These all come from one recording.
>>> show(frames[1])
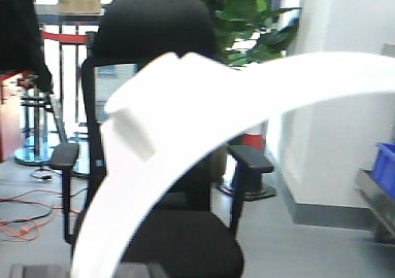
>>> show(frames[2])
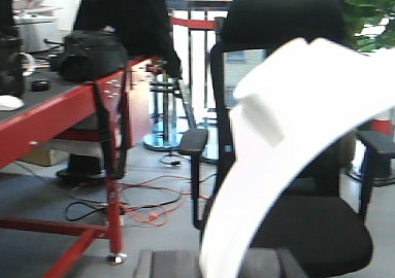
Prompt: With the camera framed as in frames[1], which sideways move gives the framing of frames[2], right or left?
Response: Left

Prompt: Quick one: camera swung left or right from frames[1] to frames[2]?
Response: Left

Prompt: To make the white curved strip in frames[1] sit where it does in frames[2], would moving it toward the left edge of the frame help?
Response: No

